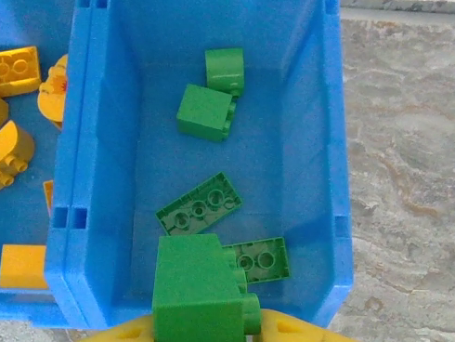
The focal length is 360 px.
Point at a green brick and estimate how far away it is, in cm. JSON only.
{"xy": [213, 200], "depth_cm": 29.2}
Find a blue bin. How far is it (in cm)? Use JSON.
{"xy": [136, 30], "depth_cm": 27.9}
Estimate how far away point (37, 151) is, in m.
0.32
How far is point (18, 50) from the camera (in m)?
0.31
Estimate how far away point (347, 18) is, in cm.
35.0
